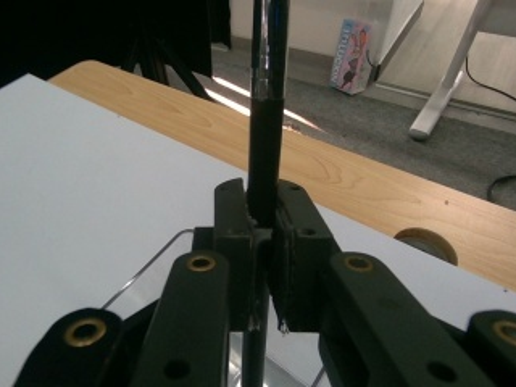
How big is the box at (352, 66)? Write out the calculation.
Physical size ≈ 28.3 cm
Opposite edges: (346, 93), (362, 22)
Apparent size = sqrt((362 - 346)^2 + (93 - 22)^2) = 73 px
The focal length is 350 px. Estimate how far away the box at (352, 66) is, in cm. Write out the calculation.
Distance from the camera = focal length * physical size / apparent size = 350 * 28.3 / 73 = 135.7 cm
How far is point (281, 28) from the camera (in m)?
0.076
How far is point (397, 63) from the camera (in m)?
1.612
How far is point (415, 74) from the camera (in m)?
1.537
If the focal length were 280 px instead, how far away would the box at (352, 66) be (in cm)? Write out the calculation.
Distance from the camera = focal length * physical size / apparent size = 280 * 28.3 / 73 = 108.5 cm
